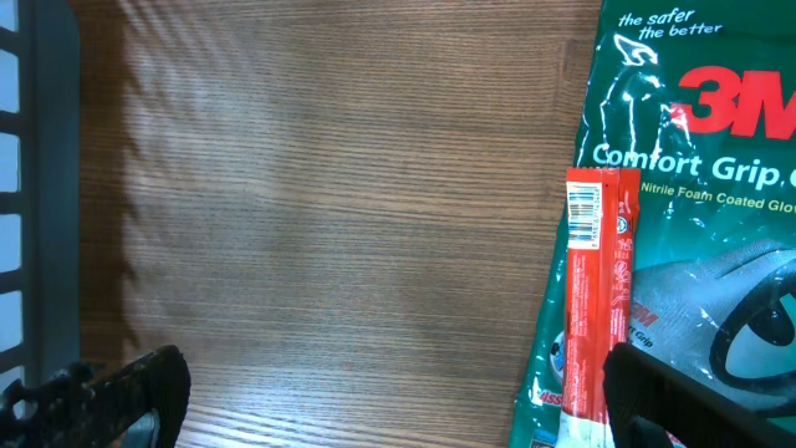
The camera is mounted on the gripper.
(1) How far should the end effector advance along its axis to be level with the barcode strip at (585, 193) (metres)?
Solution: 0.110 metres in the pointing direction.
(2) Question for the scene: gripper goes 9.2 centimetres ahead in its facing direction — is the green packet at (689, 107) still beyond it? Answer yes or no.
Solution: yes
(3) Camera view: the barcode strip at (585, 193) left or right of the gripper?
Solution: The barcode strip at (585, 193)? right.
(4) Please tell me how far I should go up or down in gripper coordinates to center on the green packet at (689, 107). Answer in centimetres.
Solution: The TCP, moving up or down in the end effector's frame to center on the green packet at (689, 107), needs to go 4.0 centimetres up.
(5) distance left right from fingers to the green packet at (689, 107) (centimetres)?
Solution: 13.3 centimetres right to line up with the green packet at (689, 107).
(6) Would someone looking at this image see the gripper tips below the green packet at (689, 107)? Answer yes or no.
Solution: Yes.
